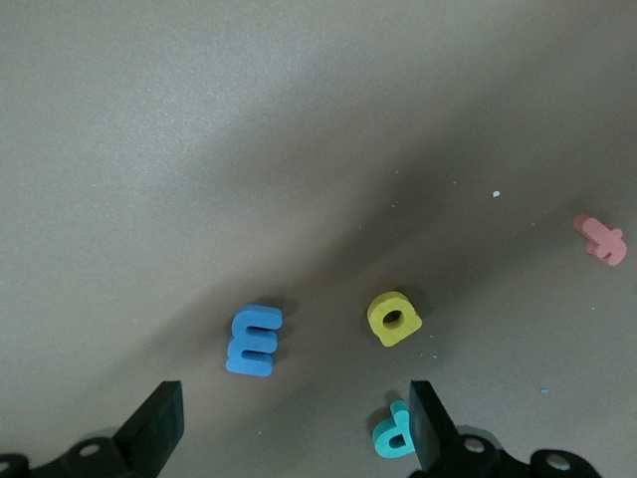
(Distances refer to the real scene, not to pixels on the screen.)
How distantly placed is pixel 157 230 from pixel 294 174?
70 millimetres

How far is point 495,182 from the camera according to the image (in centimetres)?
19.2

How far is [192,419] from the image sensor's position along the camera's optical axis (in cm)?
21.1

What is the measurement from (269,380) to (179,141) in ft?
0.428

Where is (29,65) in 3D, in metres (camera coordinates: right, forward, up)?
(-0.121, 0.158, 0.074)

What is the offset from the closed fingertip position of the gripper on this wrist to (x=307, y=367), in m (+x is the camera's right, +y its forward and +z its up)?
(0.002, 0.045, -0.005)

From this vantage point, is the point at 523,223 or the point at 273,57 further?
the point at 523,223

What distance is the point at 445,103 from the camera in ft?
0.587

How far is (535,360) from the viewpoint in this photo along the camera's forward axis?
0.223m

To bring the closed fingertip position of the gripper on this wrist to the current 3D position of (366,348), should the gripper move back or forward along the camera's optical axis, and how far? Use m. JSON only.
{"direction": "forward", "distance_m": 0.045}

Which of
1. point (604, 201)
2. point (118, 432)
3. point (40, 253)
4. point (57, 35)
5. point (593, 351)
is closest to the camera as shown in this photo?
point (118, 432)

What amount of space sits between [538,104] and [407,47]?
0.070 metres

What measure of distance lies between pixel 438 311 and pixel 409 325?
20mm

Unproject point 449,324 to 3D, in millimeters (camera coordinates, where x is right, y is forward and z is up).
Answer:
(70, 211, -44)

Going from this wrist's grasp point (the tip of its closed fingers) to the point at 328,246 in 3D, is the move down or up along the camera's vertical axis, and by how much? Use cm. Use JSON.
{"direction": "up", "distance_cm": 6.1}

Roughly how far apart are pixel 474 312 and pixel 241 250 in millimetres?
129

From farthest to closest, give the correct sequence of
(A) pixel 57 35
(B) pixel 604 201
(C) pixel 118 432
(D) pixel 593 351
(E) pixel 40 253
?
(D) pixel 593 351 > (B) pixel 604 201 > (E) pixel 40 253 > (A) pixel 57 35 > (C) pixel 118 432

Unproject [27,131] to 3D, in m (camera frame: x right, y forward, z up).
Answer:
(-0.127, 0.165, 0.048)

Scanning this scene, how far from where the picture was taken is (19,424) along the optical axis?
20.2 centimetres

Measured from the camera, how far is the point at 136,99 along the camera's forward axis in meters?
0.166

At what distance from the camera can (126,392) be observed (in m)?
0.203

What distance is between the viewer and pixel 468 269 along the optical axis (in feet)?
0.666

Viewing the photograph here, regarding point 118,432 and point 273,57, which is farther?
point 273,57

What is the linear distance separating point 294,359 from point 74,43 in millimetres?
177

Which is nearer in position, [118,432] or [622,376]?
[118,432]

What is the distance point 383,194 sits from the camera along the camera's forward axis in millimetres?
188

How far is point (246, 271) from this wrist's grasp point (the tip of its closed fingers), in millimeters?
62
